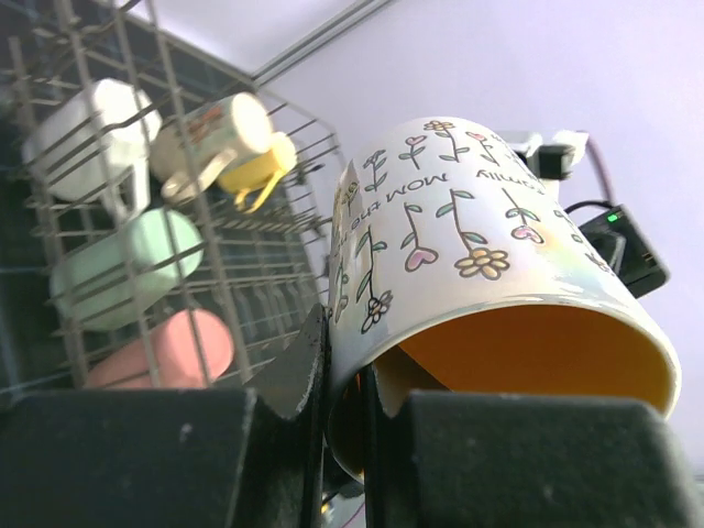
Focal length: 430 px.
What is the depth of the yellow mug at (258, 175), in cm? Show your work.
Real span: about 11.6 cm
Edges: (235, 194), (295, 148)
Span in the image = sqrt((295 - 235)^2 + (194 - 148)^2) = 76 px
Depth = focal length * real span / span in the image = 430 * 11.6 / 76 = 65.6 cm
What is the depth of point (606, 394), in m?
0.126
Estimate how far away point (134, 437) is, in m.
0.032
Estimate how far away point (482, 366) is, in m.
0.155
